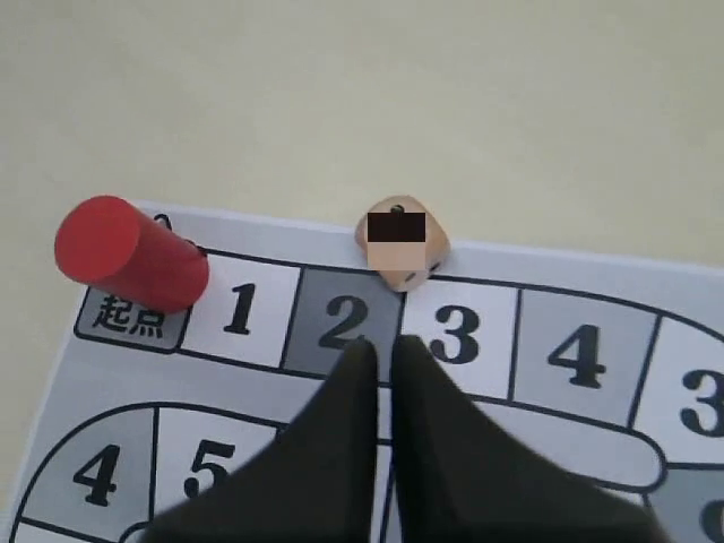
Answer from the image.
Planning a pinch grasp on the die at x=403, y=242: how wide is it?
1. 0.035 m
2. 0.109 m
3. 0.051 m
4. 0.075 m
1
